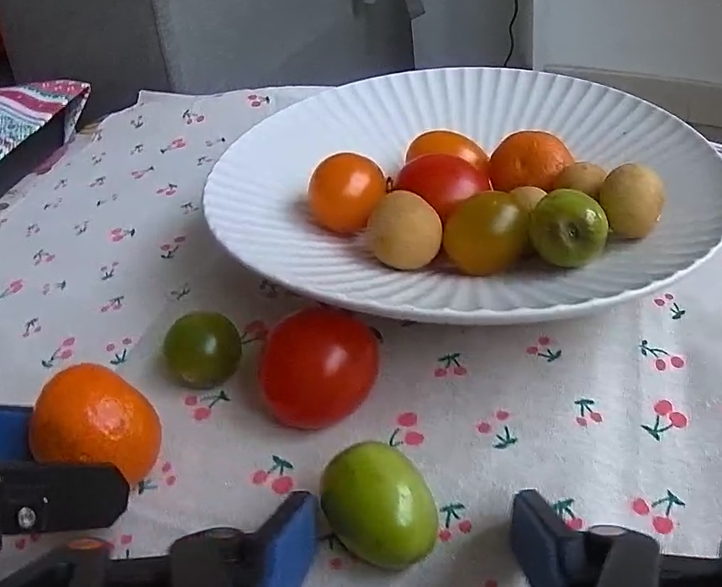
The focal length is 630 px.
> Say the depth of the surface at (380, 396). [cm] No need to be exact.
20
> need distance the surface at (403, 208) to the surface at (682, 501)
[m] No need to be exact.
0.13
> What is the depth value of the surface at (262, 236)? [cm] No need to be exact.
22
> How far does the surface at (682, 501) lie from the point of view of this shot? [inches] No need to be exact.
6
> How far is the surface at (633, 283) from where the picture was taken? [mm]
167
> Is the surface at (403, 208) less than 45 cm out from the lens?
Yes.
